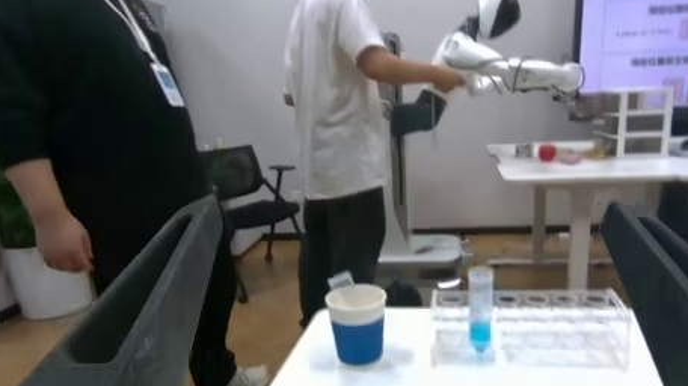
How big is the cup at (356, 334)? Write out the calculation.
True size ~ 10.0 cm
Edges: (356, 285), (356, 364)
Size in the image = 364 - 285 = 79 px
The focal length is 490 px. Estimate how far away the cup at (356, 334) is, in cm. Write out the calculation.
Depth = focal length * true size / size in the image = 490 * 10.0 / 79 = 62.0 cm
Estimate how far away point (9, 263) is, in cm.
255.9
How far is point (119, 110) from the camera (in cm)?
107.9
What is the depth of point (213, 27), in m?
3.483
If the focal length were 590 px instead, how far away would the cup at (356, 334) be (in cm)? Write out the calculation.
Depth = focal length * true size / size in the image = 590 * 10.0 / 79 = 74.7 cm
